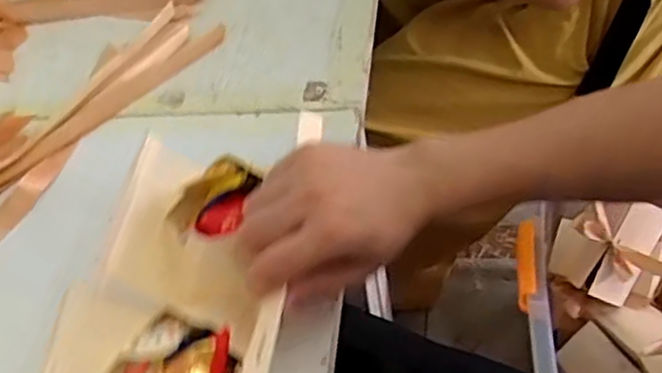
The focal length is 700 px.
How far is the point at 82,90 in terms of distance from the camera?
0.69 meters

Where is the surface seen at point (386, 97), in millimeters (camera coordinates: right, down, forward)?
(75, -120, 938)

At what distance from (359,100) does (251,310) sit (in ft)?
0.83

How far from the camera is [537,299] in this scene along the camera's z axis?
2.750 feet

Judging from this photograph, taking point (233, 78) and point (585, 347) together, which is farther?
point (585, 347)

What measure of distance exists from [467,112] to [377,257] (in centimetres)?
52.3

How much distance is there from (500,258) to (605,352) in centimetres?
50.0

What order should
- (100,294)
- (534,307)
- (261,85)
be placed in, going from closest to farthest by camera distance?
(100,294) → (261,85) → (534,307)

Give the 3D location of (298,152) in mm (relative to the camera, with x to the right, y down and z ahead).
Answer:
(-22, -23, 468)

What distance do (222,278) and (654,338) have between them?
0.59 meters

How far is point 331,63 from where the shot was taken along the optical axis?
661mm

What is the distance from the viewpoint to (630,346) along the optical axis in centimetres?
83.0

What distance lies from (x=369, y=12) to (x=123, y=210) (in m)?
0.33

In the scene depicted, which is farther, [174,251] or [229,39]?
[229,39]

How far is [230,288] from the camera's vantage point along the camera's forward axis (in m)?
0.46

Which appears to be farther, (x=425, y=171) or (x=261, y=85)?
(x=261, y=85)

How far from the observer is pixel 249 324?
44.4 cm

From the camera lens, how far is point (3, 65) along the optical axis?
0.72 meters

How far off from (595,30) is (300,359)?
2.022 ft

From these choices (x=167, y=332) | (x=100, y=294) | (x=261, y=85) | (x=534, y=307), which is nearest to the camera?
(x=167, y=332)

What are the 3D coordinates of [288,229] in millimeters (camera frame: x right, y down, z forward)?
(-26, 27, 428)

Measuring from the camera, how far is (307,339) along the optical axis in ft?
1.58

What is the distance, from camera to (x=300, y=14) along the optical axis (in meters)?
0.73
